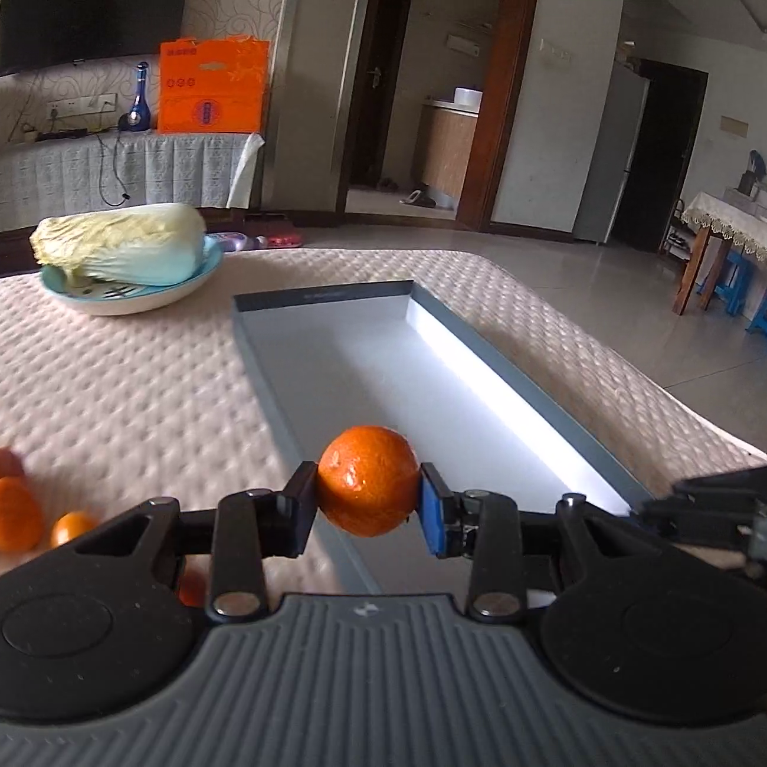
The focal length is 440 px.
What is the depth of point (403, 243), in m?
2.258
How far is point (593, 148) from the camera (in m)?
2.519
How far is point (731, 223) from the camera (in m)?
1.632
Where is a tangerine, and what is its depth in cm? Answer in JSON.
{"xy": [367, 472], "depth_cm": 13.2}
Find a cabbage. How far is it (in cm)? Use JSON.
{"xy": [144, 243], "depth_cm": 36.8}
